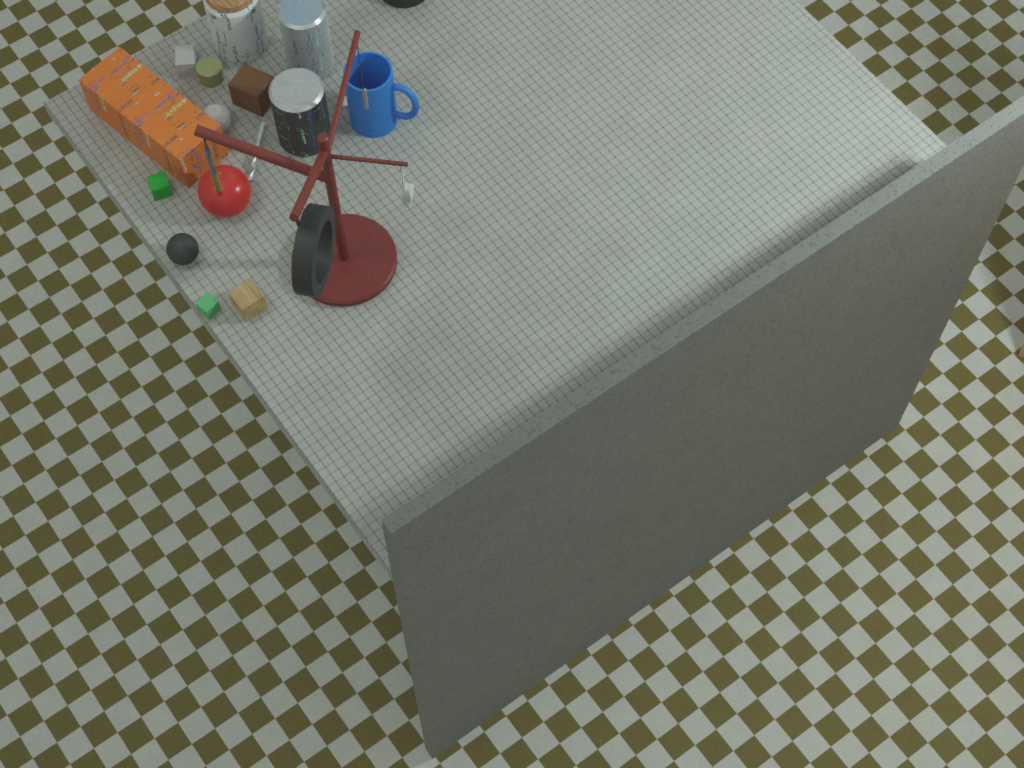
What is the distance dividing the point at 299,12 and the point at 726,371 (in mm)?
760

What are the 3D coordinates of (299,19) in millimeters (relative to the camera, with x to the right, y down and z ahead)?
(-287, -493, 2198)

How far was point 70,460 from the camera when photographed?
2.83m

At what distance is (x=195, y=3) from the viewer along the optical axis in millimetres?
3296

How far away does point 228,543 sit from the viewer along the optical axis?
108.67 inches

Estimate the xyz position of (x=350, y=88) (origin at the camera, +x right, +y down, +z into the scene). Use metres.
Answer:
(-0.216, -0.395, 2.172)

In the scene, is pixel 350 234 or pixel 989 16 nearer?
pixel 350 234

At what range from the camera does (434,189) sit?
221.8cm

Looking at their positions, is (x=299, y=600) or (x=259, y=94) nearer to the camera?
(x=259, y=94)

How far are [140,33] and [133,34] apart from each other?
0.01 m

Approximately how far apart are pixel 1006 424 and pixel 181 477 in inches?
56.94

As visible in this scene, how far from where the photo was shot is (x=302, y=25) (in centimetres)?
219.3

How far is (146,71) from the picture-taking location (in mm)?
2225

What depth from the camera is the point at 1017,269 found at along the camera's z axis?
3.00 metres

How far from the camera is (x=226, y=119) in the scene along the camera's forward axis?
7.339 ft

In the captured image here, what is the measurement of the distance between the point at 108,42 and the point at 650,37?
1.37 metres

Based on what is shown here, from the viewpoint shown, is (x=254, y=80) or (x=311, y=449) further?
(x=254, y=80)
